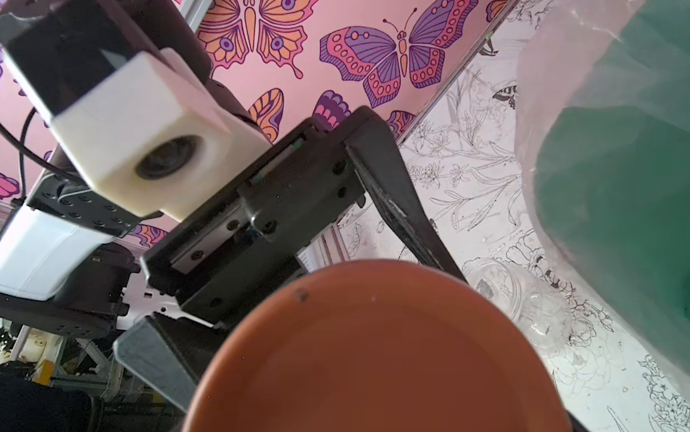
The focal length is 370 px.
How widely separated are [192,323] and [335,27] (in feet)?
1.901

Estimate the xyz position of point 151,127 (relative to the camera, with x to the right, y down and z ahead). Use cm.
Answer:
(-5.1, -2.2, 10.5)

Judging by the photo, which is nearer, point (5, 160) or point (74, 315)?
point (74, 315)

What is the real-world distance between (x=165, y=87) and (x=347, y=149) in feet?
0.245

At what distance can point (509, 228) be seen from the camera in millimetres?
480

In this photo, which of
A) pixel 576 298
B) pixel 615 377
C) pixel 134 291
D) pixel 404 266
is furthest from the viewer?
pixel 134 291

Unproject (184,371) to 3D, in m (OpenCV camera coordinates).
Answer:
(-0.059, 0.054, 0.144)

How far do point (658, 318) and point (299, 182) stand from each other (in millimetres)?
152

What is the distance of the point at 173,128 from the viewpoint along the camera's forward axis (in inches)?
4.24

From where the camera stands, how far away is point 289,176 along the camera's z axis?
0.162 m

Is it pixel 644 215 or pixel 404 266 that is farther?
pixel 644 215

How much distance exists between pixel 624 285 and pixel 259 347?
155 millimetres

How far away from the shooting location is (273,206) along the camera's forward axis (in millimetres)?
160

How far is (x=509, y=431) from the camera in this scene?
0.233 feet

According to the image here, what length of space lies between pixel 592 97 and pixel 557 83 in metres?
0.019

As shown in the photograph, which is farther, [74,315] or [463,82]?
[463,82]

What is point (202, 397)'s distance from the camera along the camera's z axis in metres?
0.075

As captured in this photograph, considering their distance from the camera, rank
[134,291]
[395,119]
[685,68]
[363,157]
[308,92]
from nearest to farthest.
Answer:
[363,157]
[685,68]
[134,291]
[308,92]
[395,119]

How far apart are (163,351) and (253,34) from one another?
572 mm

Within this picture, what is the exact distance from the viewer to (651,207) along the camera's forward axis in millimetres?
236

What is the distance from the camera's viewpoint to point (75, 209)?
0.807 ft

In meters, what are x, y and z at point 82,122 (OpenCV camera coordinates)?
(-0.070, -0.023, 0.106)

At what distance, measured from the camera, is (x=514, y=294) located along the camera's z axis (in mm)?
445
